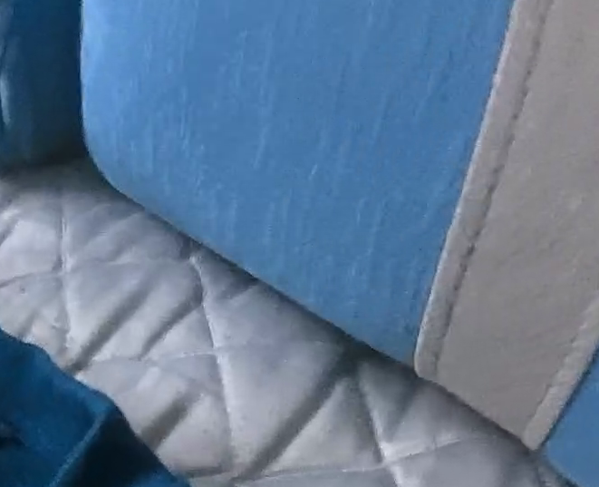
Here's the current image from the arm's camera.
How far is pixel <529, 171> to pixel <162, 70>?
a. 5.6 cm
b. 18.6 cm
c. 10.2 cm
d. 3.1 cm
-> c
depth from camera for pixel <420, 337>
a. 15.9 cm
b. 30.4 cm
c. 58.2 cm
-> a
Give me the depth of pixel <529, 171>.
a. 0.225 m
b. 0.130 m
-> b
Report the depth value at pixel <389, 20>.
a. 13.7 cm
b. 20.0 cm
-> a
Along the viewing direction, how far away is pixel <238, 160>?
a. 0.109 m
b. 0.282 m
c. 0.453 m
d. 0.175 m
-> d
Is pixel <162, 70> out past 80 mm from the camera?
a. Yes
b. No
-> a
